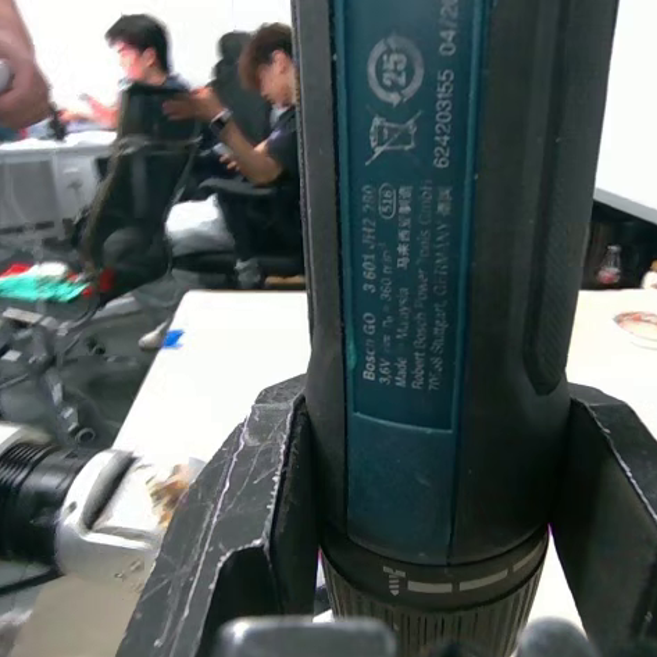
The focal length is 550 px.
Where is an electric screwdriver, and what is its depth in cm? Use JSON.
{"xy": [449, 197], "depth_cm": 5.8}
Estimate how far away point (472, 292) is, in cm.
6.0
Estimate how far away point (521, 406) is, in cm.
6.7
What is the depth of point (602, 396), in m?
0.078
